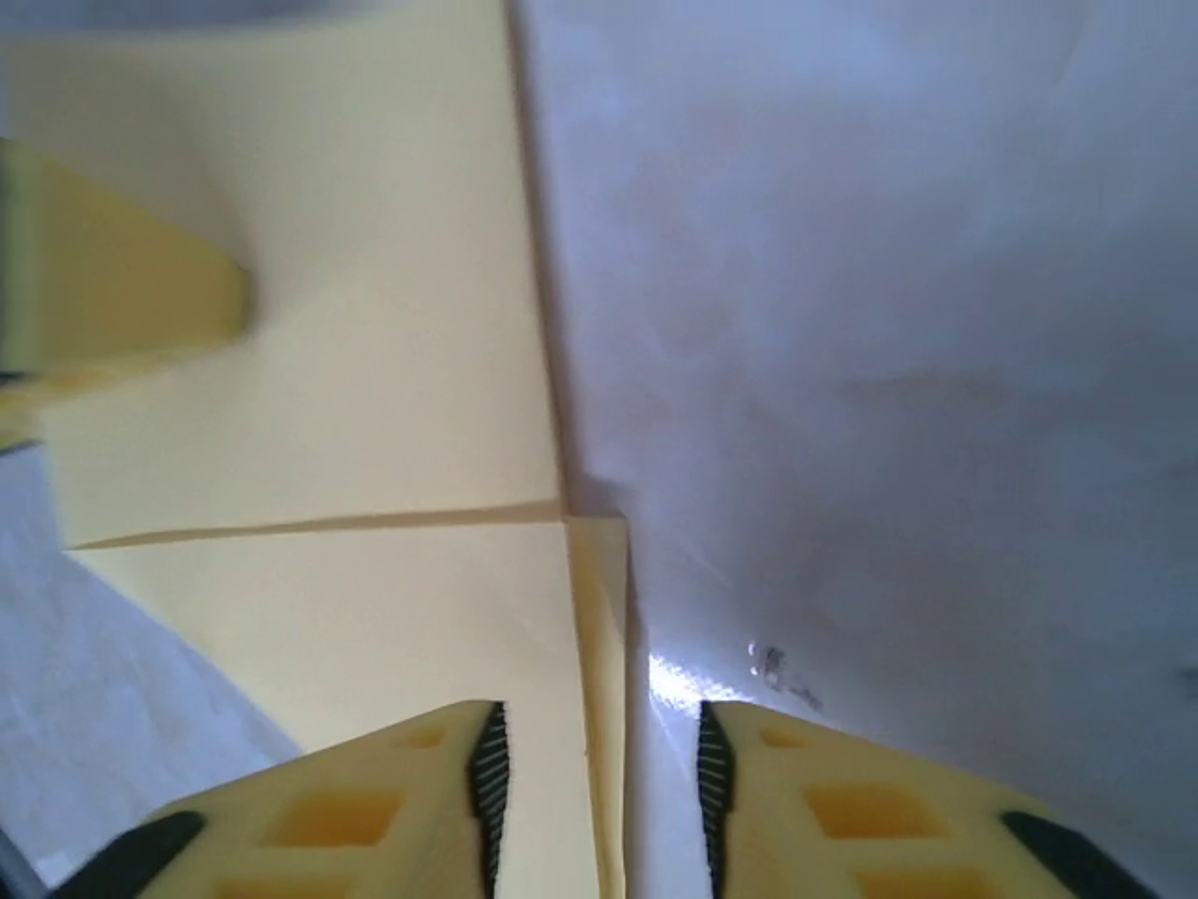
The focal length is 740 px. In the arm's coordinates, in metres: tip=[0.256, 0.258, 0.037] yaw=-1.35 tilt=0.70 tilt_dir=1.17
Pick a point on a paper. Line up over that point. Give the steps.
Paper: pixel (350, 145)
Spot straight below the gripper: (715, 663)
Error right in the image ~ -0.086 m
Error up in the image ~ 0.099 m
Image right, in the arm's axes = (cos(yaw), sin(yaw)) = (cos(-1.35), sin(-1.35)) = (0.219, -0.976)
Image up, in the arm's axes = (-sin(yaw), cos(yaw)) = (0.976, 0.219)
Move = error right * image right + error up * image up = -0.086 * (0.219, -0.976) + 0.099 * (0.976, 0.219) = (0.078, 0.106) m
Target = tip + move = (0.256, 0.258) + (0.078, 0.106) = (0.334, 0.364) m
Length of the move = sqrt(0.078**2 + 0.106**2) = 0.132 m
Lined up to begin with (within 0.02 m)? 0.132 >= 0.02, so no
